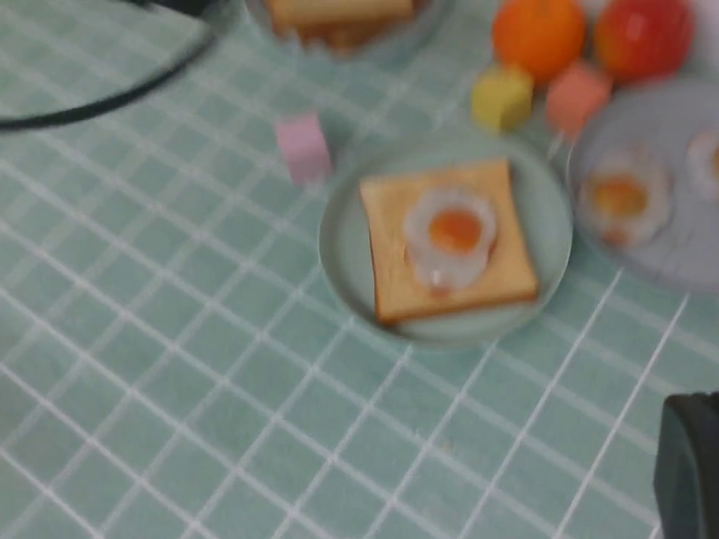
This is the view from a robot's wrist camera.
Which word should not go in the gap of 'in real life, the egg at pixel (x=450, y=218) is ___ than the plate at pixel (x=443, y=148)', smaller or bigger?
bigger

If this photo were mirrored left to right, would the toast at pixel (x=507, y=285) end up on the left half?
yes

